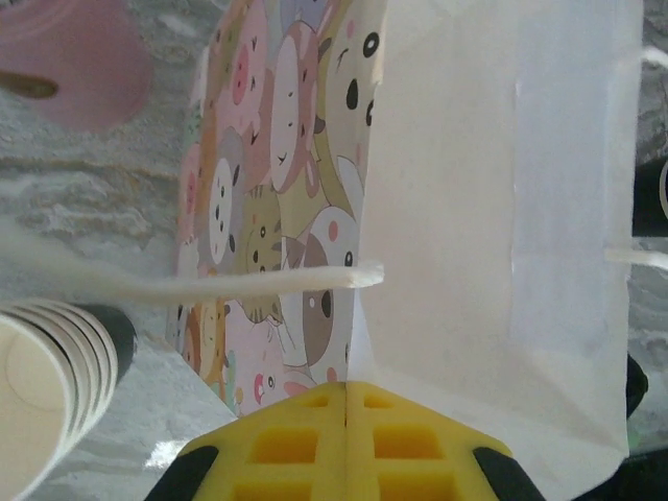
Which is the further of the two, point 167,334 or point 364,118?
point 167,334

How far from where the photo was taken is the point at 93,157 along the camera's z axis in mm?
340

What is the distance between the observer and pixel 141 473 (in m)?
0.336

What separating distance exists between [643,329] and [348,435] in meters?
0.514

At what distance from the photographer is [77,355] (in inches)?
7.55

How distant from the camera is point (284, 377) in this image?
0.407ft

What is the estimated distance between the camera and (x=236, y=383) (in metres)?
0.166

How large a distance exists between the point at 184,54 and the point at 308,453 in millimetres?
381

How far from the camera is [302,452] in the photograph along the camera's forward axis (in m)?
0.071

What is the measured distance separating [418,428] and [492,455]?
13mm

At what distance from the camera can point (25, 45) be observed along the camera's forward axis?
0.217 m

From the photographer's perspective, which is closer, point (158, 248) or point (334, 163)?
point (334, 163)

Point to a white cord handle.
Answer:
(261,282)

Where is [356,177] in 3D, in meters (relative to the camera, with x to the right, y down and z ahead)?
(0.004, -0.017, 0.094)

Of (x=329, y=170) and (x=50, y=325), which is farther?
(x=50, y=325)

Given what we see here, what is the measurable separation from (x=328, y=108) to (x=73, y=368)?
167 mm

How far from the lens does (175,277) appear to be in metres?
0.333

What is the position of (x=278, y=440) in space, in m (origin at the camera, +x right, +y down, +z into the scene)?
(-0.011, 0.033, 0.070)
